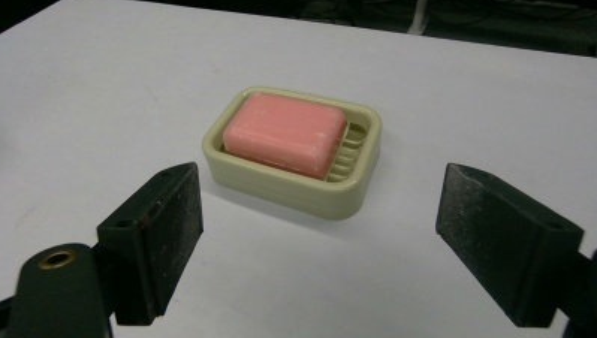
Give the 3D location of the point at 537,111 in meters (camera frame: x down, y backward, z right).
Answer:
(-0.048, -0.275, 0.201)

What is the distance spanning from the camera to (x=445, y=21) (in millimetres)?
1597

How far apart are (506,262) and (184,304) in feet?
0.60

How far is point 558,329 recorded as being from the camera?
17.5cm

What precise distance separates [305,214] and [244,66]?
200 millimetres

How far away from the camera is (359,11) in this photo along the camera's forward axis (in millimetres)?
1780

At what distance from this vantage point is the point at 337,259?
0.685 feet

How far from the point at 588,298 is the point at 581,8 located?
205.8cm

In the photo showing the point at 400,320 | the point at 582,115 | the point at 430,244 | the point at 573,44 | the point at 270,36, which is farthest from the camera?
the point at 573,44

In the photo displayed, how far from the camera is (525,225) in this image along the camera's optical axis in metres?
0.07

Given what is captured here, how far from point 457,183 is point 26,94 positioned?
45.3 centimetres

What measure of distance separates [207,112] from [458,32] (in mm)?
1594

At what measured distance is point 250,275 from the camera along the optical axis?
20.7 cm

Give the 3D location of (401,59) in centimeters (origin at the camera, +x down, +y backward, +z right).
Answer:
(-11.3, -33.6, 10.6)

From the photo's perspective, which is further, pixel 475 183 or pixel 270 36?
pixel 270 36

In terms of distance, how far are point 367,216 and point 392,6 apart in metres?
1.85

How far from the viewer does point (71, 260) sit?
0.06 metres

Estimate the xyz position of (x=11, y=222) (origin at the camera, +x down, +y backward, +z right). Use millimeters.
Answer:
(42, -250, -226)

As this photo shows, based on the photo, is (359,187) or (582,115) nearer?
(359,187)

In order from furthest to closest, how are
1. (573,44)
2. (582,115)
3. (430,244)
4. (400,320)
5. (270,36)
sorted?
1. (573,44)
2. (270,36)
3. (582,115)
4. (430,244)
5. (400,320)

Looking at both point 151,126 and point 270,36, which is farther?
point 270,36

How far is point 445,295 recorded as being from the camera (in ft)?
0.62

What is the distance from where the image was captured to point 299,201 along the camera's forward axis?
8.82 inches
